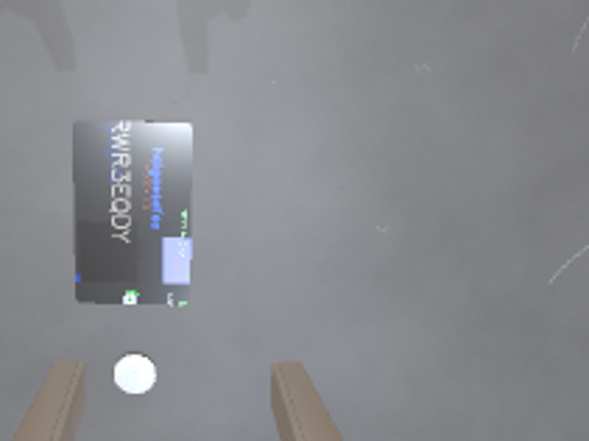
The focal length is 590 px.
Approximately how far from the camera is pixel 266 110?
0.861 feet

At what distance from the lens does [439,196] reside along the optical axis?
287 millimetres

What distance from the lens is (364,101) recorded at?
0.884ft

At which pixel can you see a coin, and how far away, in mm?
(135, 372), 279 mm

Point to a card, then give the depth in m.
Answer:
(132, 210), 0.261 m

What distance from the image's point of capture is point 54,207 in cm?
25.5

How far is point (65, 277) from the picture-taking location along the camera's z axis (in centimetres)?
26.4
